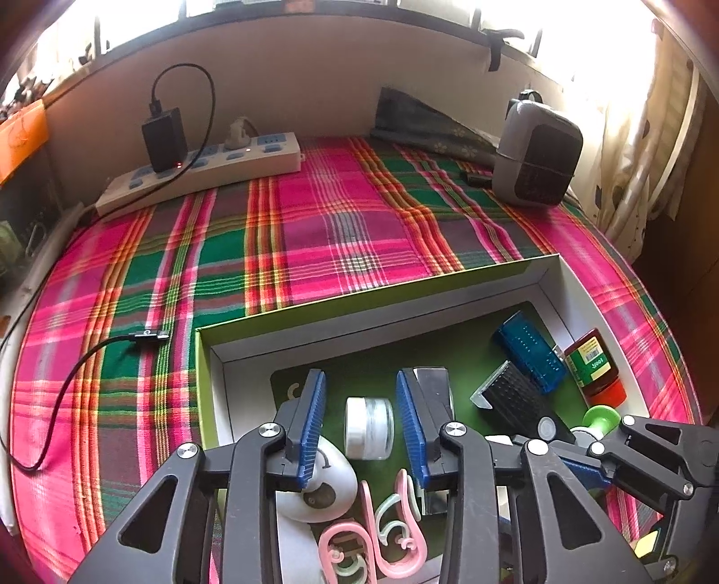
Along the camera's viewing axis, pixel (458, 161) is 344 millimeters out.
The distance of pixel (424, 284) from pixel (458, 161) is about 302 millimeters.
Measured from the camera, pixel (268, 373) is 138 millimeters away.
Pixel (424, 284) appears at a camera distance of 142 millimeters.
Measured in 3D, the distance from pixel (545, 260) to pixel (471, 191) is 160 millimeters.
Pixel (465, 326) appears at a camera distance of 167 millimeters.
